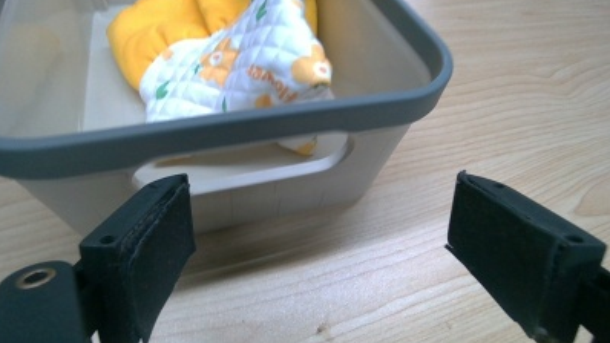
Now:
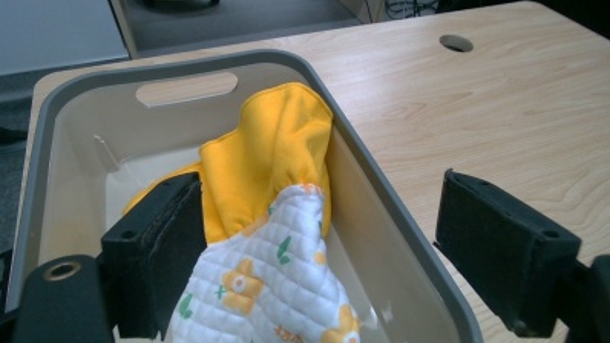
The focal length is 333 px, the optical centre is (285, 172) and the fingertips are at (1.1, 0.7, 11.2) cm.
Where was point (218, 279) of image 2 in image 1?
[196, 61]
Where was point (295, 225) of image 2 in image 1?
out of view
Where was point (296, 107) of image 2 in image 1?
out of view
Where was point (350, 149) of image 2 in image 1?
out of view
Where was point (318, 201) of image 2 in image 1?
out of view
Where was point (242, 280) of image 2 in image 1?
[220, 55]
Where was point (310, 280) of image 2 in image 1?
[285, 18]
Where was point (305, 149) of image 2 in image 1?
out of view
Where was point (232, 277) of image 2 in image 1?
[210, 55]
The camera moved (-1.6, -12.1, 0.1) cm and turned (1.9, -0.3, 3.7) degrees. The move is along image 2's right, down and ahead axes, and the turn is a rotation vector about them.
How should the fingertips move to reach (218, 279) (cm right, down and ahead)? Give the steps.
Match in image 1: (196, 61)
Lens distortion: small
Corrected for the turn = (196, 61) rotated by (-1.9, 0.3, -3.7) degrees = (192, 79)
Disparity in y = 79 - 279 = -200 px
Pixels from centre = 79 - 172 = -93 px
Depth = (focal length * move down - pixels from centre * move ahead) / disparity = (333 * (-12.1) - (-93) * 0.1) / (-200) = (-4029.3 - (-9.3)) / (-200) = -4020 / (-200) = 20.1 cm
Right of the camera = (x - centre x) * depth / focal length = (218 - 285) * 20.1 / 333 = -4.0 cm
Down from the camera = (y - centre y) * depth / focal length = (279 - 172) * 20.1 / 333 = 6.5 cm
From the fingertips = (right, down, depth) - fingertips = (-4.0, 6.5, 20.1) - (1.1, 0.7, 11.2) = (-5.1, 5.8, 8.9) cm
Between the fingers? no
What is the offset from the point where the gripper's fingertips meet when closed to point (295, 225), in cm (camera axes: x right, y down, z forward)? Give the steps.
Match in image 1: out of view, so can't triangulate
Depth by eye ≈ 17.6 cm
Right of the camera = (x - centre x) * depth / focal length = (295 - 285) * 17.6 / 333 = 0.5 cm
Down from the camera = (y - centre y) * depth / focal length = (225 - 172) * 17.6 / 333 = 2.8 cm
From the fingertips = (right, down, depth) - fingertips = (0.5, 2.8, 17.6) - (1.1, 0.7, 11.2) = (-0.6, 2.1, 6.4) cm
Between the fingers? no
